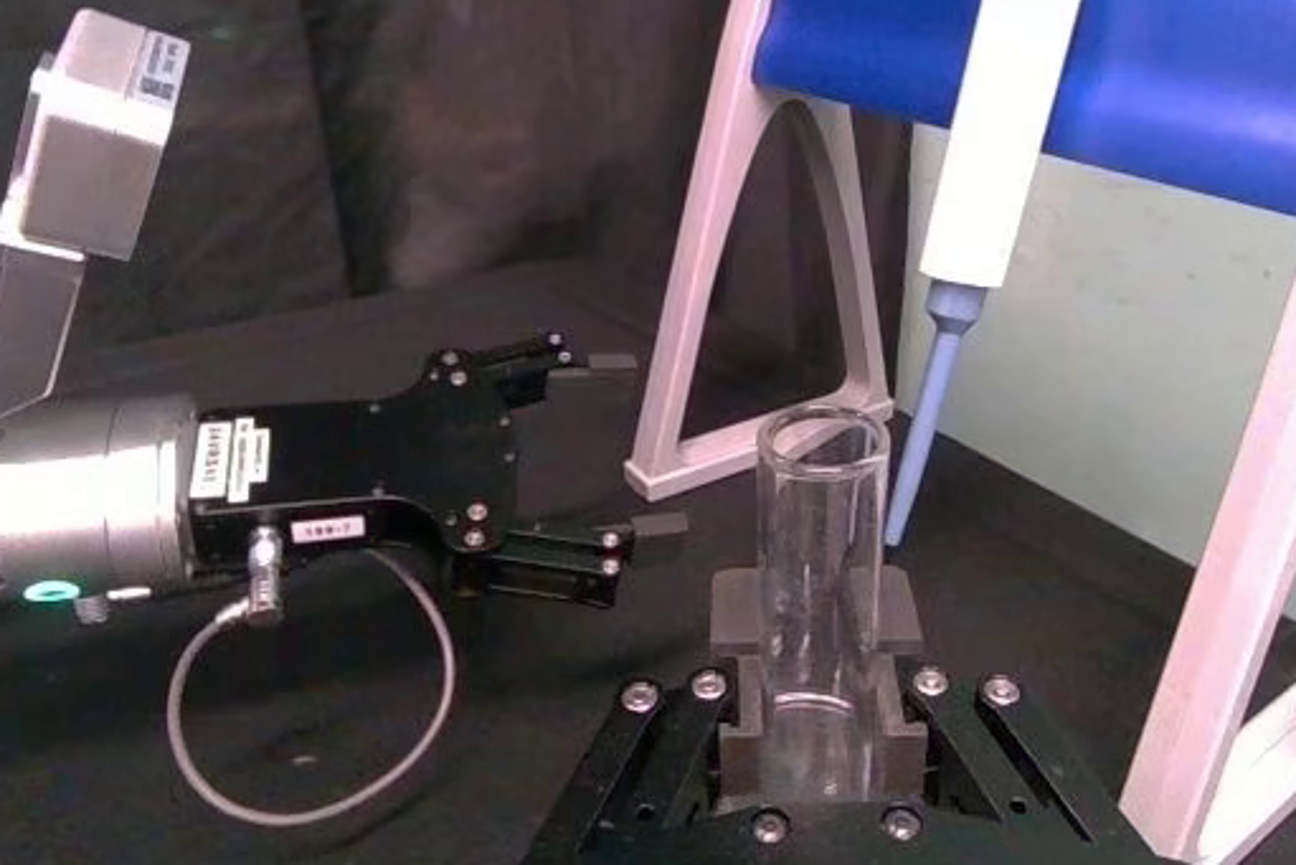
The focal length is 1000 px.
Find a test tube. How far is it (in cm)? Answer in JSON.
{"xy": [822, 452], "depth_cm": 14.2}
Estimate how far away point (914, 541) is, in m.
0.482
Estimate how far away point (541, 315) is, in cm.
70.3
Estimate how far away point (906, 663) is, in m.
0.144
